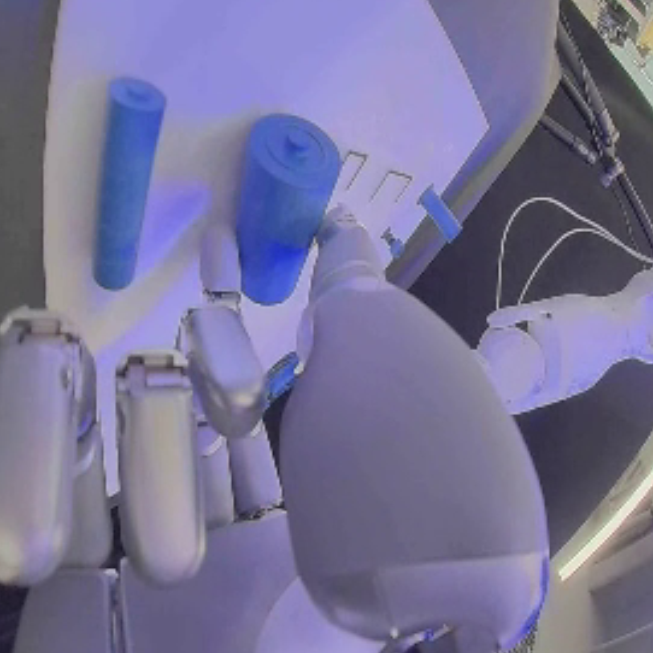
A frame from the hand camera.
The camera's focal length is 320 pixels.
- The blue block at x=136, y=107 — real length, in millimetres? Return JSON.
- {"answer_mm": 47}
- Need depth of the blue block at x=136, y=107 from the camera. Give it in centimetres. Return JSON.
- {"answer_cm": 6.1}
